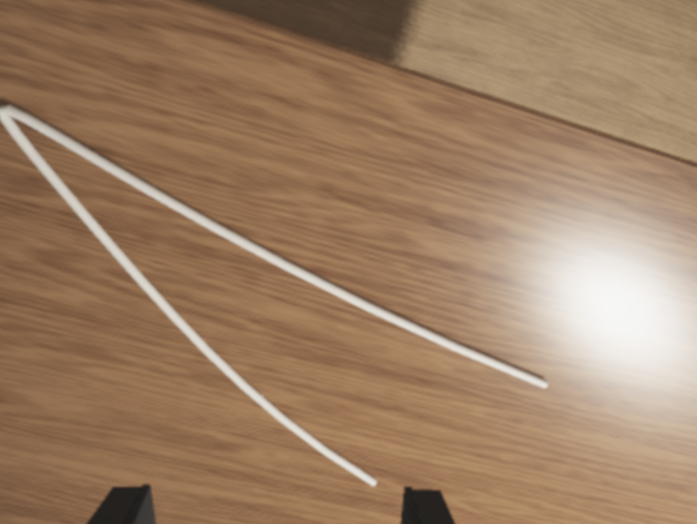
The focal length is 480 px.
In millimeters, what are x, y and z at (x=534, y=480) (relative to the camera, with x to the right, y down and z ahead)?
(177, 209, 475)

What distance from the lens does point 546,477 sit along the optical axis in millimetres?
473

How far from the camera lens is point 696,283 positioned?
0.38 metres

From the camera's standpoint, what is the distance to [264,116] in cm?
30.9

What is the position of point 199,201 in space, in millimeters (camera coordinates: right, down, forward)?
(-107, -43, 335)

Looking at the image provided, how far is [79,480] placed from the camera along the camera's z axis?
0.46m

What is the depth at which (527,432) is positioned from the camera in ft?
1.46

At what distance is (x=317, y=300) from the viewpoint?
1.231 ft

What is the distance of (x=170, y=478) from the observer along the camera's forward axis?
0.46m

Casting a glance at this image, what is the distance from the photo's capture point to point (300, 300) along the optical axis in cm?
37.5

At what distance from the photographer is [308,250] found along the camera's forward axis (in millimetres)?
355

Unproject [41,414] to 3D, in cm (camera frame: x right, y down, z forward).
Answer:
(-27.7, 13.6, 42.2)
